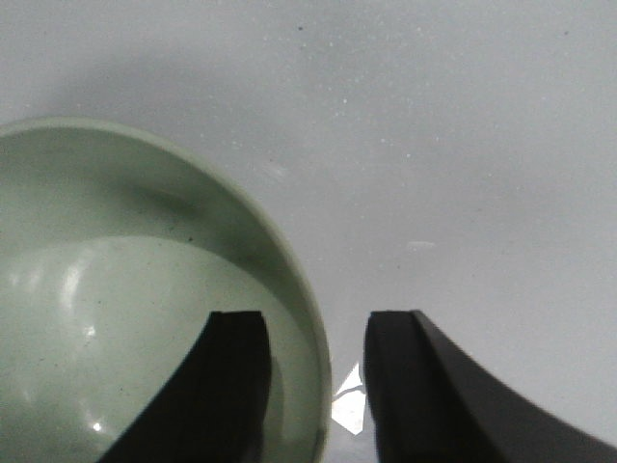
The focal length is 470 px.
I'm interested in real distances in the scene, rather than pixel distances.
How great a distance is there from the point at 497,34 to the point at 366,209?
74 mm

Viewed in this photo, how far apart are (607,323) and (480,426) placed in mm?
122

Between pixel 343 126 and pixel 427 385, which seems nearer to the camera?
pixel 427 385

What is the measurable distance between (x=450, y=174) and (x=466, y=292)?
4.3cm

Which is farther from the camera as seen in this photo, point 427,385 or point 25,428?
point 25,428

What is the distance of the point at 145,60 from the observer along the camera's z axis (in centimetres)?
17.7

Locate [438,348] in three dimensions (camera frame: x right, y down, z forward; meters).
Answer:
(0.026, 0.025, 0.094)

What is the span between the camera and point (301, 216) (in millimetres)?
174

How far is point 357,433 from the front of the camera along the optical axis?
0.178 m

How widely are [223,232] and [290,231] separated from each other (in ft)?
0.081

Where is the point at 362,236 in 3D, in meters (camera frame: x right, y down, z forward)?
(0.021, 0.006, 0.172)

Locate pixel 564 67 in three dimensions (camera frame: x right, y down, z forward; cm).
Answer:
(8.7, -5.1, 16.1)

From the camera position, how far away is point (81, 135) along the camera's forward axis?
0.141 metres

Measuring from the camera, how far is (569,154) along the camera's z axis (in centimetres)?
16.3

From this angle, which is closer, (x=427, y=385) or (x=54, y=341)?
(x=427, y=385)

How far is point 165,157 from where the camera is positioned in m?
0.152

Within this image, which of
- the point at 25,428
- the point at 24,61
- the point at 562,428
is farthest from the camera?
the point at 24,61

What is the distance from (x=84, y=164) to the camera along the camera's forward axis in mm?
149

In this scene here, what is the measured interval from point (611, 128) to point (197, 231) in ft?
0.478

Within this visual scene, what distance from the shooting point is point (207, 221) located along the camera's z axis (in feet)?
0.548

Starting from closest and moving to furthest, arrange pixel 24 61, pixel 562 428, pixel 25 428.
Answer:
pixel 562 428, pixel 25 428, pixel 24 61

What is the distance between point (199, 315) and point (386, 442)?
101 mm

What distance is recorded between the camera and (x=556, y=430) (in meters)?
0.071
